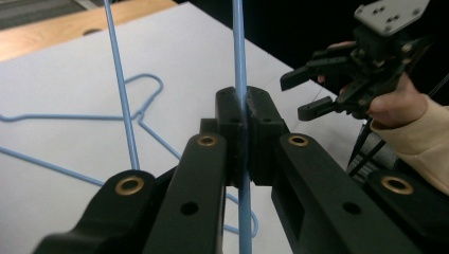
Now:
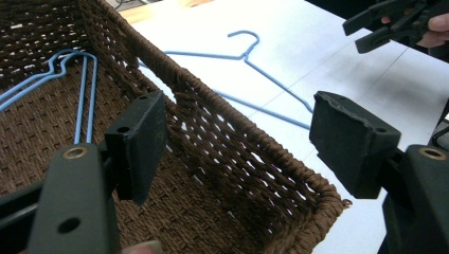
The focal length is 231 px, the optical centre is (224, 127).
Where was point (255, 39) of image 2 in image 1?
[158, 86]
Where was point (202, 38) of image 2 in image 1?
[85, 88]
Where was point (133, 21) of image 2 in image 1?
out of view
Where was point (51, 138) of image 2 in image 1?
out of view
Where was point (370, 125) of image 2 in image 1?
on the gripper
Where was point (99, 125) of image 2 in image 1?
out of view
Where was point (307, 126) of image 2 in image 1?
hidden
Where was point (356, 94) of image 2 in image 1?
hidden
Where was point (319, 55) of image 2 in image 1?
hidden
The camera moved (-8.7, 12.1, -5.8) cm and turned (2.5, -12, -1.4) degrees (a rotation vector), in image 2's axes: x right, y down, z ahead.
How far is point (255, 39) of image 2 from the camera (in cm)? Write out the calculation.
Same point in image 1: (158, 86)
Lens distortion: small
With the camera's turn undone = (158, 86) rotated by (-2.5, 12, 1.4) degrees = (209, 97)
Shift in y = 97 - 39 = 58 px
Pixels from centre = 97 - 127 = -30 px
Depth = (focal length · move down - pixels from centre · move ahead) / shift = (231 · 12.1 - (-30) · (-5.8)) / 58 = (2795.1 - 174) / 58 = 2621.1 / 58 = 45.2 cm
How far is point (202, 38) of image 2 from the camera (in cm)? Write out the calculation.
Same point in image 1: (85, 88)
Lens distortion: small
With the camera's turn undone = (85, 88) rotated by (-2.5, 12, 1.4) degrees = (146, 99)
Shift in y = 99 - 38 = 61 px
Pixels from centre = 99 - 127 = -28 px
Depth = (focal length · move down - pixels from centre · move ahead) / shift = (231 · 12.1 - (-28) · (-5.8)) / 61 = (2795.1 - 162.4) / 61 = 2632.7 / 61 = 43.2 cm
